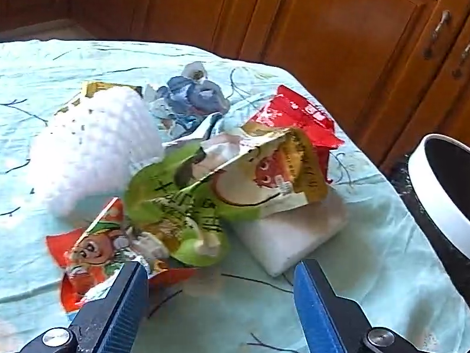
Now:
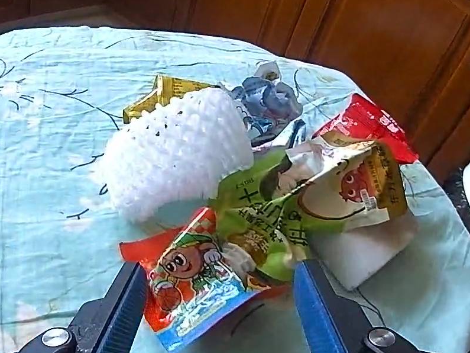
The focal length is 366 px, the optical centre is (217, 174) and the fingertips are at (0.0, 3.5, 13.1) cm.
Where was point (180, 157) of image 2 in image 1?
[90, 152]
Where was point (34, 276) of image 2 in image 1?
out of view
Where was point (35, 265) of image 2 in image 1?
out of view
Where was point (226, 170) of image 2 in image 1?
[135, 163]
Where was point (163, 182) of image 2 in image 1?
[77, 177]
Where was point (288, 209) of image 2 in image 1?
[200, 197]
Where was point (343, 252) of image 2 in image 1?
[260, 238]
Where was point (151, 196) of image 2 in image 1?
[68, 191]
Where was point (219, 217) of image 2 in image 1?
[133, 207]
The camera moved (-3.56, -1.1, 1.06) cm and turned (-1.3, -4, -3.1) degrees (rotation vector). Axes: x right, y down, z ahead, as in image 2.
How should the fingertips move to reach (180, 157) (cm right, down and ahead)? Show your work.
Same point in image 1: (90, 152)
Lens distortion: too large to triangulate
Depth ≈ 18.2 cm
Right of the camera = (x - centre x) · depth / focal length = (180 - 217) · 18.2 / 366 = -1.8 cm
Down from the camera = (y - centre y) · depth / focal length = (157 - 174) · 18.2 / 366 = -0.8 cm
From the fingertips = (right, down, depth) - fingertips = (-1.8, -0.8, 18.2) - (0.0, 3.5, 13.1) = (-1.8, -4.3, 5.1) cm
Would closing now pinch that exact spot? no
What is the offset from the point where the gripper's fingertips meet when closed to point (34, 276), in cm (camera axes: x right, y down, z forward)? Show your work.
Same point in image 1: out of view, so can't triangulate
Depth ≈ 16.8 cm
Right of the camera ≈ -9.5 cm
Down from the camera ≈ 5.3 cm
From the fingertips = (right, down, depth) - fingertips = (-9.5, 5.3, 16.8) - (0.0, 3.5, 13.1) = (-9.5, 1.8, 3.7) cm
Would closing now pinch that exact spot? no
